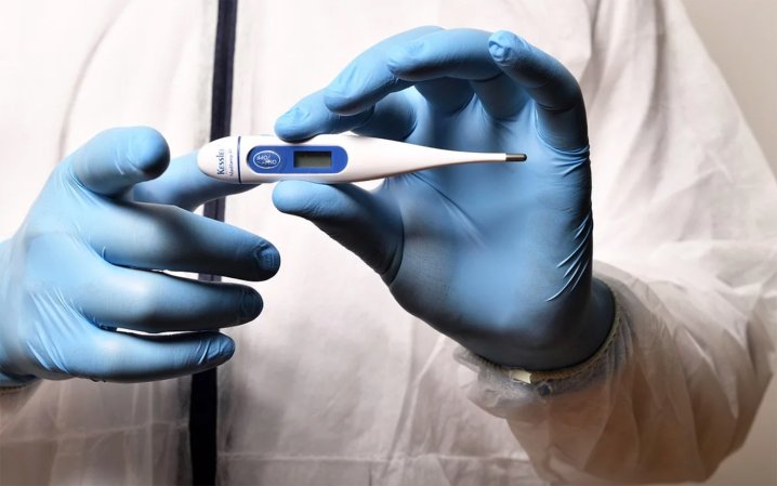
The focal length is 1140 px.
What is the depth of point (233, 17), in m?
0.540
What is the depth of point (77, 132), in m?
0.531
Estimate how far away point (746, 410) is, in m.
0.571
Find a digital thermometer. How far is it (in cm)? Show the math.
Position in the image: (327, 160)
Edge pixels: (197, 160), (525, 157)
Apparent size = √((525 − 197)² + (160 − 157)²) = 328 px
True size ≈ 12.5 cm
Distance = focal length × true size / apparent size = 1140 × 12.5 / 328 = 43.4 cm
